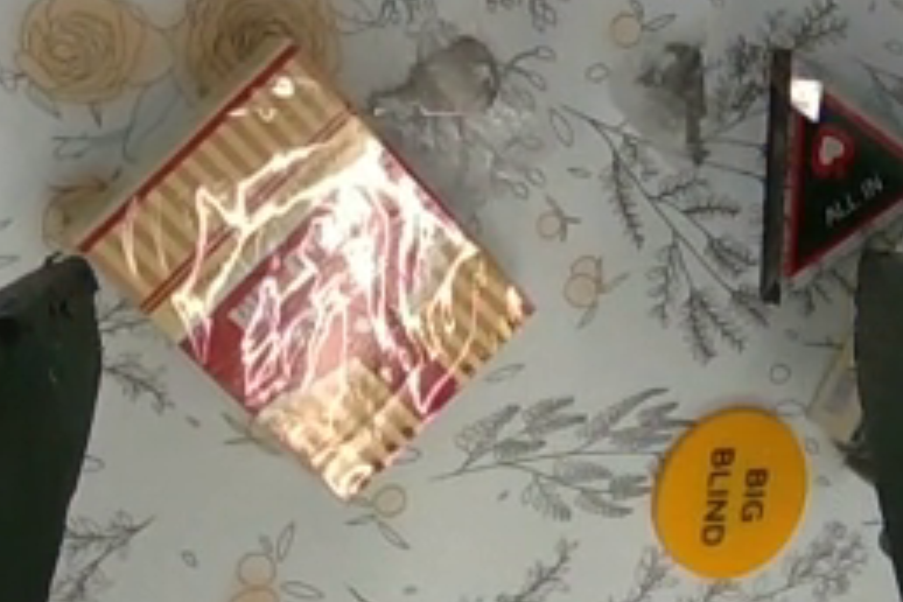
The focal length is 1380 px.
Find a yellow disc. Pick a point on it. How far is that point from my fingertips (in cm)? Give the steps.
Where the fingertips would meet: pixel (471, 300), depth ≈ 14.9 cm
Yellow disc: pixel (736, 481), depth ≈ 38.4 cm
Forward = object depth - fingertip depth = 38.4 - 14.9 = 23.5 cm
Right of the fingertips ≈ 7.1 cm
Down from the fingertips ≈ 8.2 cm
Distance = sqrt(forward^2 + right^2 + down^2) = sqrt(23.5^2 + 7.1^2 + 8.2^2) = 25.9 cm
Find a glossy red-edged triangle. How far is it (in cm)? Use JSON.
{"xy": [838, 169], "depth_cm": 38.1}
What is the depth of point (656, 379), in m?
0.375
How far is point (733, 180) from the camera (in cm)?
37.7
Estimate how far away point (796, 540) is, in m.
0.399
